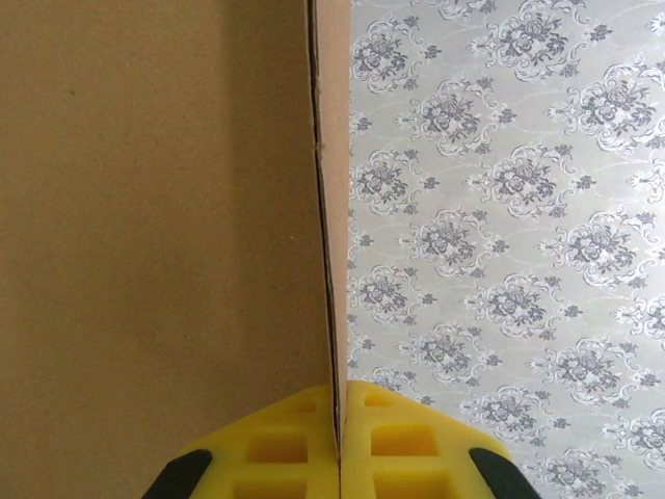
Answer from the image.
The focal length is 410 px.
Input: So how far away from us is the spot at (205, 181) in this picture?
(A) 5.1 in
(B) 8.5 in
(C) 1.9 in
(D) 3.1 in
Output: (A)
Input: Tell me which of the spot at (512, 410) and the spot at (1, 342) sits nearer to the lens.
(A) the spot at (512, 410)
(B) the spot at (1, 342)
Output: (B)
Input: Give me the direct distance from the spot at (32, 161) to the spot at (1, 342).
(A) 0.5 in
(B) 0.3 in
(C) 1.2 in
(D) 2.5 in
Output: (D)
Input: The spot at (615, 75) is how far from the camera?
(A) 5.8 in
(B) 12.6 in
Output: (B)
